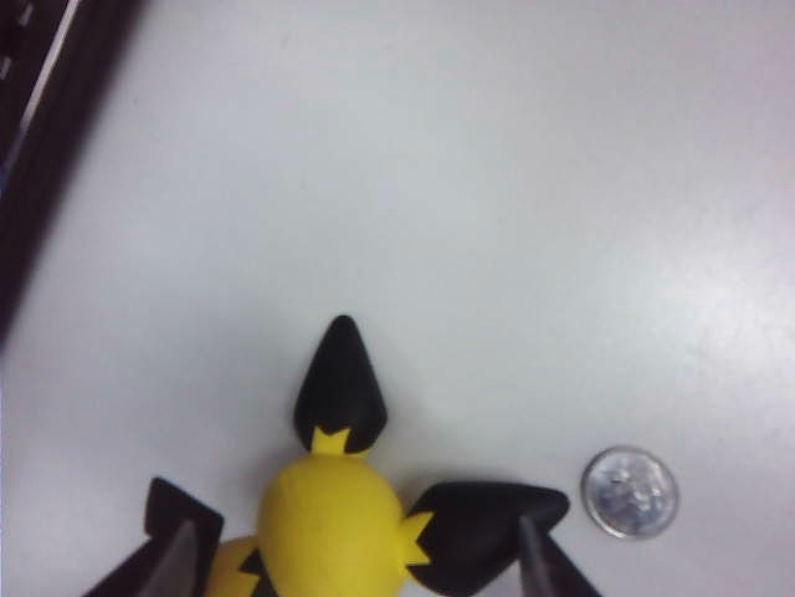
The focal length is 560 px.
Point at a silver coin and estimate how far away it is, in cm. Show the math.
Position in the image: (632, 493)
Endpoints: (604, 531), (654, 456)
Span in the image = √((654 - 604)² + (531 - 456)²) = 90 px
Physical span ≈ 1.8 cm
Distance = focal length · physical span / span in the image = 560 · 1.8 / 90 = 11.2 cm
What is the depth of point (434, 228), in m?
0.129
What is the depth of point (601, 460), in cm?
11.6
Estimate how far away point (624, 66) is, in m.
0.126
